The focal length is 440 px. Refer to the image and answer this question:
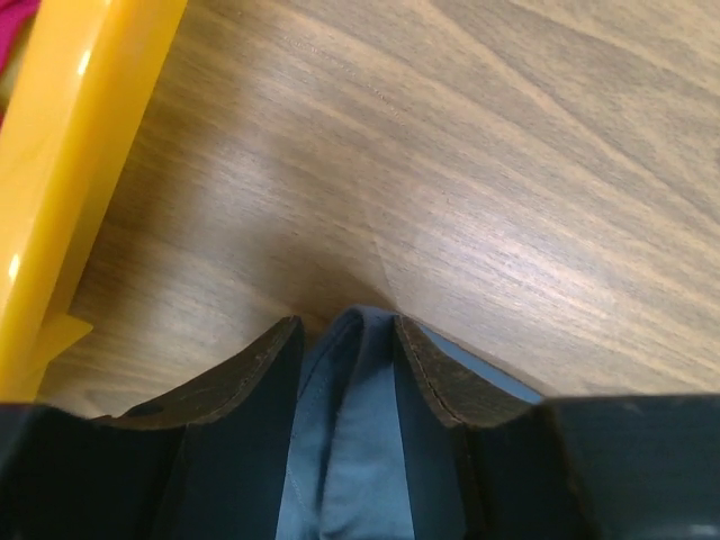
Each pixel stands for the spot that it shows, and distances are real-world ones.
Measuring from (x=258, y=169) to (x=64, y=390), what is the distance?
102 mm

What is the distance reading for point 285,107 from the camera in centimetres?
13.4

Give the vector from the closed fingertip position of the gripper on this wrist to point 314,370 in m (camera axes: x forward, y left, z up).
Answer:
(0.005, 0.011, -0.017)

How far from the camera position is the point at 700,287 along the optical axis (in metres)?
0.164

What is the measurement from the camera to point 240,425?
3.03 inches

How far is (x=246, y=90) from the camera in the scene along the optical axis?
132 mm

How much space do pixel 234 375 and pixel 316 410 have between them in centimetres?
7.2

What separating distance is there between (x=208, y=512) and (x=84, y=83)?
0.080 m

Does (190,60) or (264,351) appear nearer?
(264,351)

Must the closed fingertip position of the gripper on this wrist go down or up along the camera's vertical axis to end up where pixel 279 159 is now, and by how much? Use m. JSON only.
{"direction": "up", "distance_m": 0.053}

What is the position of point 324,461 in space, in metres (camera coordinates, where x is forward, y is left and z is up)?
(0.166, 0.015, -0.070)

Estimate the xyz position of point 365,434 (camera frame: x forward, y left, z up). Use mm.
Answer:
(163, -1, -59)

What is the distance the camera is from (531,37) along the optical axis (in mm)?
136

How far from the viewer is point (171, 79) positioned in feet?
0.424

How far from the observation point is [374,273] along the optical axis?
0.151 m

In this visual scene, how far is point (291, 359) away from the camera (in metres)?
0.130

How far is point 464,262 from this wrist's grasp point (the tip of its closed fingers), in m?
0.046

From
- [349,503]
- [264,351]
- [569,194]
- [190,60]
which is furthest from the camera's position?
[349,503]

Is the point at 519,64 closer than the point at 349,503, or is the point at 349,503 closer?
the point at 519,64

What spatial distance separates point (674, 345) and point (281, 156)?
16.3cm

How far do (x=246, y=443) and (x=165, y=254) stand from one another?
0.083m

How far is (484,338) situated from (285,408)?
0.257 ft

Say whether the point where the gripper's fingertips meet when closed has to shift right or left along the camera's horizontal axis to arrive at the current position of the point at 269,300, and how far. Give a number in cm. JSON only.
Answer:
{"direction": "left", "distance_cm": 2.6}

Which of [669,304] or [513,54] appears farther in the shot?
[669,304]

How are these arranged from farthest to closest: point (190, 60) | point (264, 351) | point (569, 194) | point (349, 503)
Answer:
point (349, 503) > point (569, 194) > point (190, 60) > point (264, 351)

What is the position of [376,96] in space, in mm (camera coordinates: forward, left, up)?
(136, -4, 56)

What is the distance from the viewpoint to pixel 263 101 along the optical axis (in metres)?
0.133
